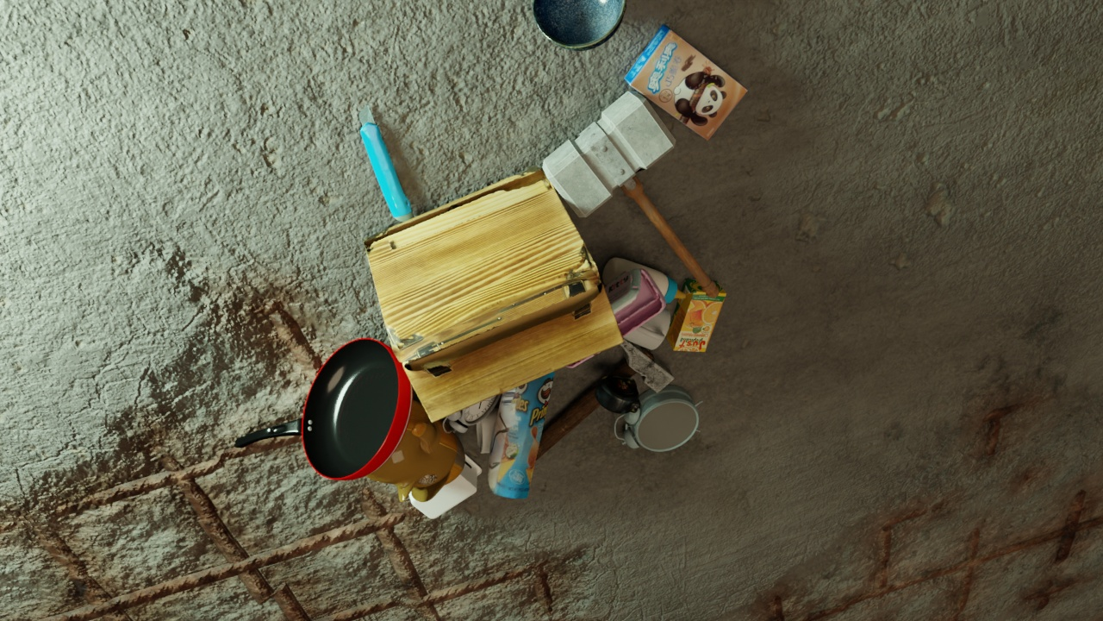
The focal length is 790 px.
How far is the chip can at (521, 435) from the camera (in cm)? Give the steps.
Opposite edges: (530, 381), (505, 498)
Physical size across the line of sight ≈ 18.9 cm
Size in pixels = √((530 − 505)² + (498 − 381)²) = 120 px
Depth = focal length × physical size / size in pixels = 790 × 18.9 / 120 = 124.4 cm
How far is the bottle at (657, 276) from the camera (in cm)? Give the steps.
Opposite edges: (603, 268), (678, 289)
Physical size across the line of sight ≈ 12.2 cm
Size in pixels = √((678 − 603)² + (289 − 268)²) = 78 px
Depth = focal length × physical size / size in pixels = 790 × 12.2 / 78 = 123.6 cm
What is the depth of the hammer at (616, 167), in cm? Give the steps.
Opposite edges: (582, 130), (717, 295)
Physical size across the line of sight ≈ 30.2 cm
Size in pixels = √((717 − 582)² + (295 − 130)²) = 213 px
Depth = focal length × physical size / size in pixels = 790 × 30.2 / 213 = 112.0 cm
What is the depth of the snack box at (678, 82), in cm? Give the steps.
Opposite edges: (642, 51), (728, 115)
Physical size across the line of sight ≈ 14.6 cm
Size in pixels = √((728 − 642)² + (115 − 51)²) = 107 px
Depth = focal length × physical size / size in pixels = 790 × 14.6 / 107 = 107.8 cm
